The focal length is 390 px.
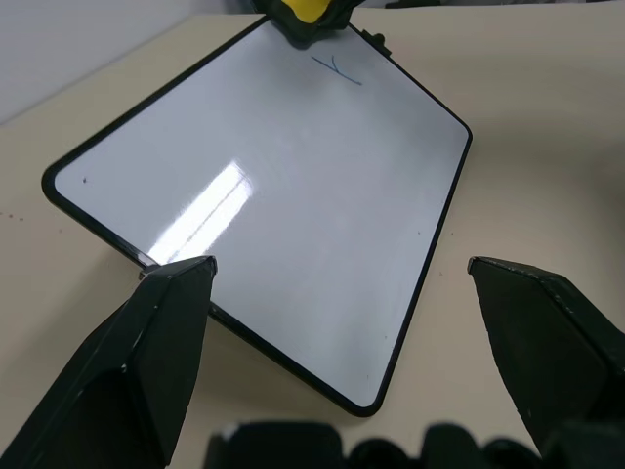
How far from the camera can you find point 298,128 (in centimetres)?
25.7

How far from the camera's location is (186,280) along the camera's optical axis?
81 mm

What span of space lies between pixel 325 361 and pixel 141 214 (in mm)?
117

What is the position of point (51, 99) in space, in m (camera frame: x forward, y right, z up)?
(0.609, -0.419, 0.221)

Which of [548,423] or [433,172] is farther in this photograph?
[433,172]

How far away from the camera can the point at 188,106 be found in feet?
0.736

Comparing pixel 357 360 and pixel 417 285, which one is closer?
pixel 357 360

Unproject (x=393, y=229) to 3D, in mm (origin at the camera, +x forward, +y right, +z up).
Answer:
(258, 53, 5)

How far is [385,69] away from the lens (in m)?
0.335

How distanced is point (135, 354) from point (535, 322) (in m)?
0.073

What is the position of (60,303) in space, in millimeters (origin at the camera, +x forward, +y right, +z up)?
(299, -198, -52)

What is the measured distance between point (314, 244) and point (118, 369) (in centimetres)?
17.1

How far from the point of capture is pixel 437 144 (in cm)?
32.2

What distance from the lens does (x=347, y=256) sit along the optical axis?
0.232m

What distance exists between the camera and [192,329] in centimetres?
8.5

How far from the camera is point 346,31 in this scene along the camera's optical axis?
333 millimetres

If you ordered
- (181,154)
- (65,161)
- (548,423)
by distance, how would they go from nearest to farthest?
1. (548,423)
2. (65,161)
3. (181,154)

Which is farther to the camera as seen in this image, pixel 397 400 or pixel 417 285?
pixel 417 285

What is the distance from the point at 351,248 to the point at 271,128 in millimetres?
92

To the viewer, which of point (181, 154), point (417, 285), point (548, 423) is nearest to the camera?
point (548, 423)

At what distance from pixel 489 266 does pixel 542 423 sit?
0.037 metres

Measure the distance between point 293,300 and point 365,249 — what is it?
0.203 feet

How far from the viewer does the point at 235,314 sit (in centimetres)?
18.6
